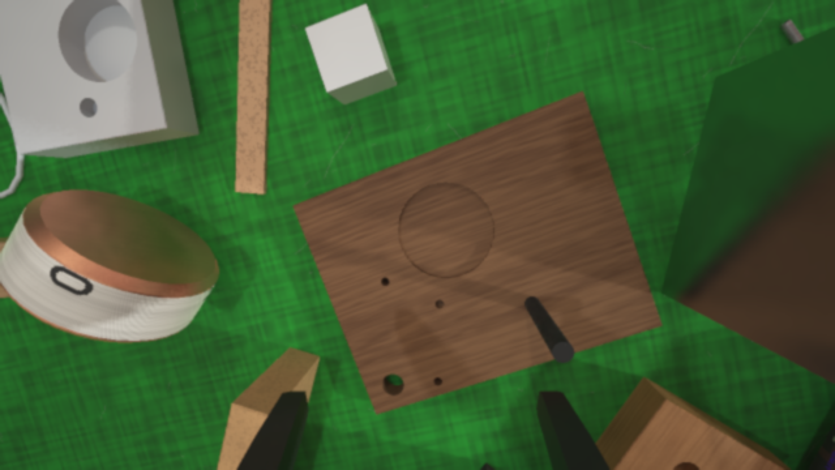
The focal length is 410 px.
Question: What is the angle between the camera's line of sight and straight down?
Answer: 9°

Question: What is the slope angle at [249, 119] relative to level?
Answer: 0°

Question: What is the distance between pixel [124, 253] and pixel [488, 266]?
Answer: 6.8 in

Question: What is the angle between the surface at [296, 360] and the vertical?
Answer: 0°

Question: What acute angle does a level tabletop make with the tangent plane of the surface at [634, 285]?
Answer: 0°

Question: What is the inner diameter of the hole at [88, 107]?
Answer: 0.4 in

